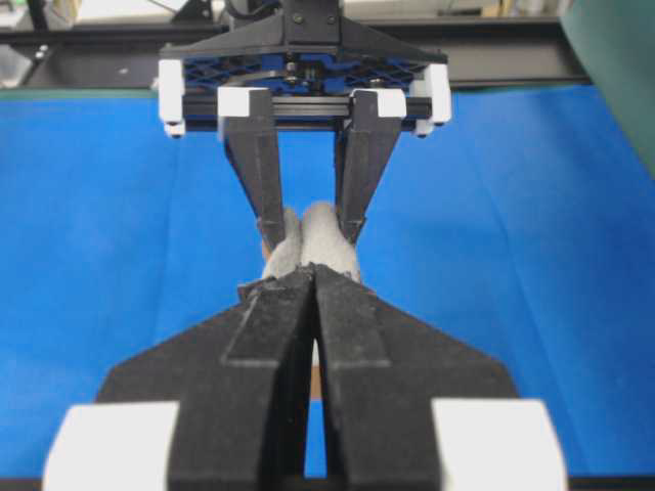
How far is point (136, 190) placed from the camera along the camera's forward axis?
1.992 feet

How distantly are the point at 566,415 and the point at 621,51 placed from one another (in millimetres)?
423

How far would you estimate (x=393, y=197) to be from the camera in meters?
0.602

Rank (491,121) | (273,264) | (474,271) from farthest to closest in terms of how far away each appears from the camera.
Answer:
1. (491,121)
2. (474,271)
3. (273,264)

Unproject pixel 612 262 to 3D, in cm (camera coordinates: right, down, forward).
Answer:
(23.4, 0.6, 53.9)

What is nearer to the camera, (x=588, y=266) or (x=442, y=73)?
(x=442, y=73)

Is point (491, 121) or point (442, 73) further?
point (491, 121)

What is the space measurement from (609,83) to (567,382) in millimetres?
392

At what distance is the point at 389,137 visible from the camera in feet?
1.082

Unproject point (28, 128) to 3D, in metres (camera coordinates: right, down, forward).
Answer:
(-0.304, -0.131, 0.685)

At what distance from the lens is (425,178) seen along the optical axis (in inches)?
24.55

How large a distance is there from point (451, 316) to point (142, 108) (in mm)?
416

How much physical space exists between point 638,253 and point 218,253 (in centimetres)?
34.5

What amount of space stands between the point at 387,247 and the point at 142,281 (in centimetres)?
19.9

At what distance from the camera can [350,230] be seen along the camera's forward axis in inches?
13.44

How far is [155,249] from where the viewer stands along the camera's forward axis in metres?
0.549

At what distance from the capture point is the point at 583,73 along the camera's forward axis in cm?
78.4

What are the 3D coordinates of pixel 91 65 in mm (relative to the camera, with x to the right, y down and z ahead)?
(-280, -229, 802)

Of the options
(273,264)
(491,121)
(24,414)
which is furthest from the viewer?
(491,121)

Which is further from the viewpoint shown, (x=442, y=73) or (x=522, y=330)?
(x=522, y=330)

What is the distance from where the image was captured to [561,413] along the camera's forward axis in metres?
0.432

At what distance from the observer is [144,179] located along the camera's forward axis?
2.037ft

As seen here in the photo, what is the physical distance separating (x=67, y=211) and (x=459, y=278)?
0.343 m
